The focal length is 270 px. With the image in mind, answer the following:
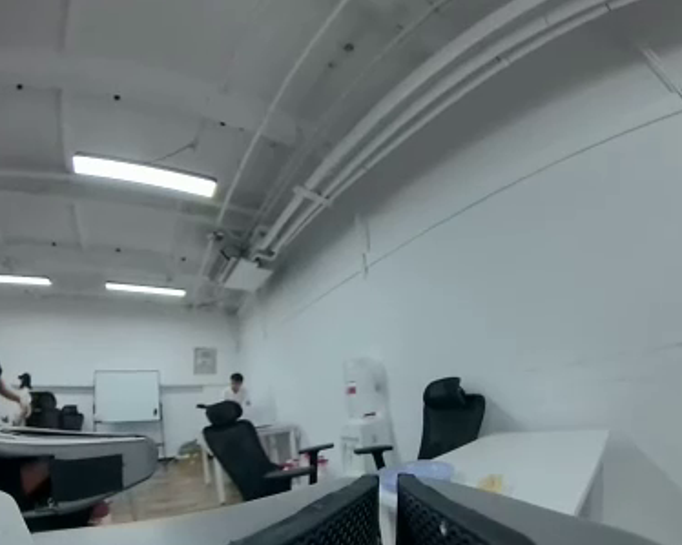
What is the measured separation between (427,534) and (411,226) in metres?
2.176

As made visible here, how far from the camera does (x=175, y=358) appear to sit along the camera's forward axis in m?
5.007

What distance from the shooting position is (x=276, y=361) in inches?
151.92

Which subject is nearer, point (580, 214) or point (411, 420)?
point (580, 214)

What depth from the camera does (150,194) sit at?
310.6 centimetres

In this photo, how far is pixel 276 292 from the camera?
423.9 centimetres

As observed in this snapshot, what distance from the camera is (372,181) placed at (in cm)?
271.7

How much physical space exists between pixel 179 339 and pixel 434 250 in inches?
209.95

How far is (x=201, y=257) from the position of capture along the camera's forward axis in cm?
438.7

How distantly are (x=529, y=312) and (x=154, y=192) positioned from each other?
3846 mm

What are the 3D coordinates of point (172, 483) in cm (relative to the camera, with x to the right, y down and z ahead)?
(-248.6, 271.8, 286.5)

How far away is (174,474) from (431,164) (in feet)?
17.449

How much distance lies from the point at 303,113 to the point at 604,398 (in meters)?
3.194

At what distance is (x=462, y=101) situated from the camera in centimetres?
199.3

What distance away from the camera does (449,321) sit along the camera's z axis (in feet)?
5.372

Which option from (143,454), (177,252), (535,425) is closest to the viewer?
(143,454)

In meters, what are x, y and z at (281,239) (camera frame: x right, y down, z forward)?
(-0.662, -0.376, 3.180)

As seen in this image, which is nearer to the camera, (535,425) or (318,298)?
(535,425)

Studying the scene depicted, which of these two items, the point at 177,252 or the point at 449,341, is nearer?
the point at 449,341

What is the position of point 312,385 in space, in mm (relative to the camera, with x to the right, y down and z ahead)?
(-337, 1226, 2877)

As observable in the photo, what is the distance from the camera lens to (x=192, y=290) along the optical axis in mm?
5044

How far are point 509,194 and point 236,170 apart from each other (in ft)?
9.146

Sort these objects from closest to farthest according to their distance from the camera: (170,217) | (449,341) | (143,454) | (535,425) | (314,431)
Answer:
(143,454) < (535,425) < (449,341) < (314,431) < (170,217)
